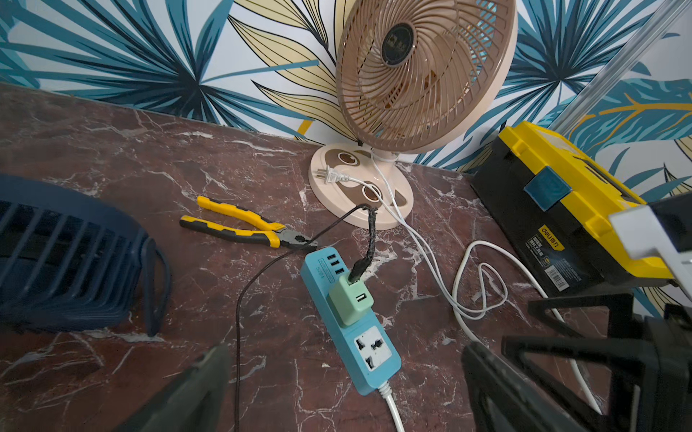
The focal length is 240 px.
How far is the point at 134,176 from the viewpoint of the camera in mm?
338

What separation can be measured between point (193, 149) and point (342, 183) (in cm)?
25.8

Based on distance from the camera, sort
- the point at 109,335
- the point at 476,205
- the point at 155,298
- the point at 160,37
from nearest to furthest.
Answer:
the point at 109,335 < the point at 155,298 < the point at 160,37 < the point at 476,205

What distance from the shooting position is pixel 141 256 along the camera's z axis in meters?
0.197

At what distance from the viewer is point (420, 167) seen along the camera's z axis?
24.97 inches

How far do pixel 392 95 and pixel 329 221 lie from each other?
20.2 cm

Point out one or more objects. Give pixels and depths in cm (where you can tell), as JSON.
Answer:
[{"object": "beige desk fan", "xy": [423, 74], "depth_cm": 29.7}, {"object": "green adapter", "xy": [349, 299], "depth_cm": 24.4}, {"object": "light blue power strip", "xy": [365, 381], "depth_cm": 24.6}, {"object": "thin black cable", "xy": [239, 317]}]

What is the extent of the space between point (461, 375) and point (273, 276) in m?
0.273

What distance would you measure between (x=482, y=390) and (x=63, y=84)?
66.8 cm

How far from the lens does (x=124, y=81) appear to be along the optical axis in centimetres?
41.9

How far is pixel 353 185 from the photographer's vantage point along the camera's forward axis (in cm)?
44.1

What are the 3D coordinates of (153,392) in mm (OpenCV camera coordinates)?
(-168, 145, 211)

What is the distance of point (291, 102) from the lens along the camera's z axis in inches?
19.66

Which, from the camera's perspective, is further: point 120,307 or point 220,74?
point 220,74

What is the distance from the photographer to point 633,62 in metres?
0.557

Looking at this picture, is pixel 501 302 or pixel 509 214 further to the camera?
pixel 509 214

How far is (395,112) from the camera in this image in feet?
1.049

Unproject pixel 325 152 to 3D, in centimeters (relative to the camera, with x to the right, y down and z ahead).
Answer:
(-4.0, -11.8, 48.7)
